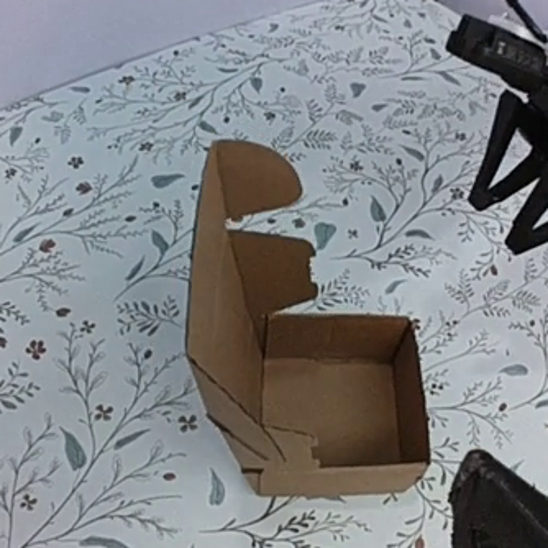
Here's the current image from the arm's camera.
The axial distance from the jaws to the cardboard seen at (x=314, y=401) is 23 centimetres.
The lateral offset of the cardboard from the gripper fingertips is 7 centimetres right.
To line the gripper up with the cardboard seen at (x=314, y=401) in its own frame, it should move 7 centimetres right and 20 centimetres down.
